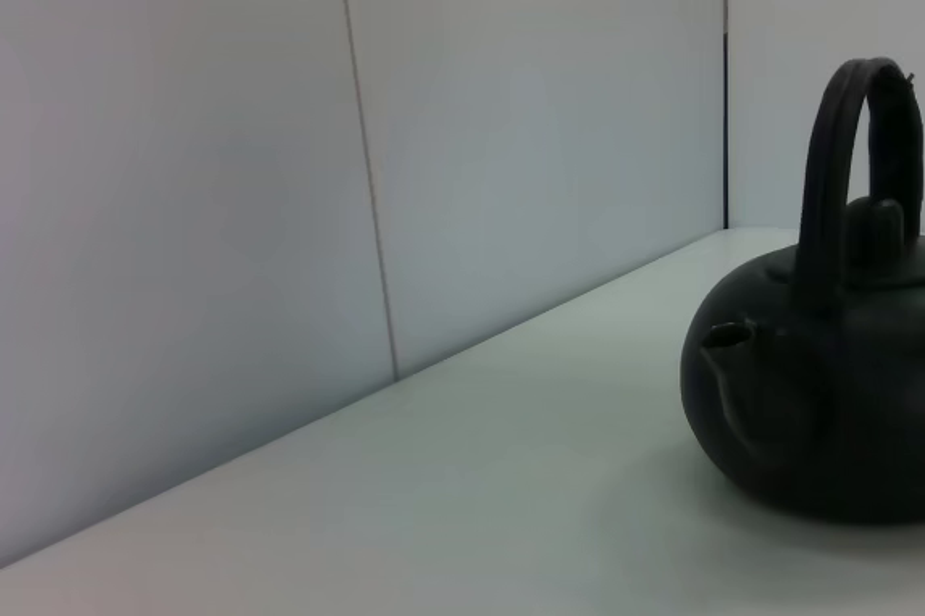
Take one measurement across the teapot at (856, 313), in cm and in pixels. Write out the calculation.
Actual span: about 15.7 cm
Opposite edges: (856, 60), (856, 523)
Apparent span = 523 - 60 = 463 px
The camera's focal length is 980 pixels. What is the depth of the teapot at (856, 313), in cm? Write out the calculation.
Distance from the camera = focal length * actual span / apparent span = 980 * 15.7 / 463 = 33.2 cm
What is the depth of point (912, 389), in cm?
31.5
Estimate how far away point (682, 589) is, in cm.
32.5
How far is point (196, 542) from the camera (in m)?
0.39
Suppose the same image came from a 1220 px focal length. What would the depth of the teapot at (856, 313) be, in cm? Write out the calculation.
Distance from the camera = focal length * actual span / apparent span = 1220 * 15.7 / 463 = 41.4 cm
